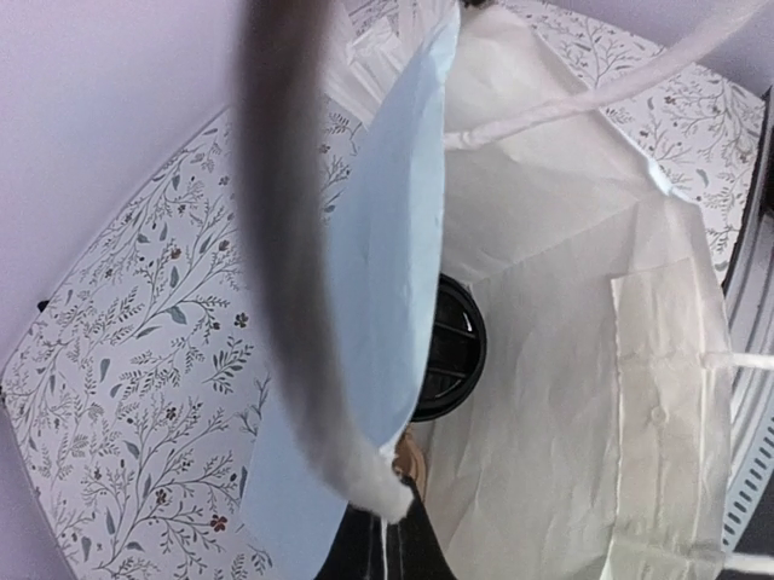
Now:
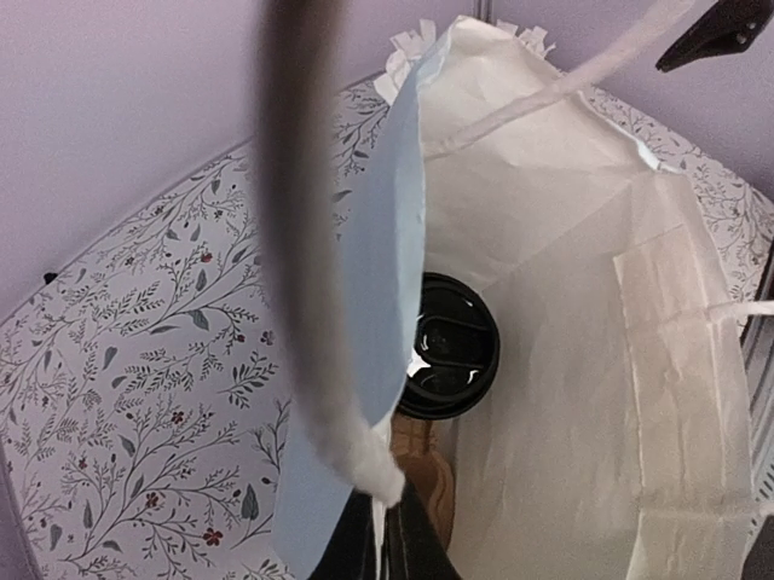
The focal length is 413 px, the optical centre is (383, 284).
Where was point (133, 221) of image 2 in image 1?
[107, 234]
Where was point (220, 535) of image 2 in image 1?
[225, 520]
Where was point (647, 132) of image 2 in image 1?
[608, 40]
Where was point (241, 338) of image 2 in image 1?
[216, 326]
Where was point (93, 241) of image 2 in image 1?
[75, 261]
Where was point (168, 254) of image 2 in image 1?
[142, 258]
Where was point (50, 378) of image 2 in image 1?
[57, 401]
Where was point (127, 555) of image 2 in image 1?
[149, 553]
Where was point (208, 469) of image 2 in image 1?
[205, 458]
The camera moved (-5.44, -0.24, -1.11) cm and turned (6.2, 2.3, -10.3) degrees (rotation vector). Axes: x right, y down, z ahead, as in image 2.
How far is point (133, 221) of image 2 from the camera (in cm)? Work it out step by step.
Same point in image 1: (107, 234)
Lens distortion: too large to triangulate
Estimated depth ≈ 53.4 cm
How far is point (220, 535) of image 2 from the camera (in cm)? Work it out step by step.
Same point in image 1: (225, 520)
Lens distortion: too large to triangulate
Estimated depth ≈ 30.3 cm
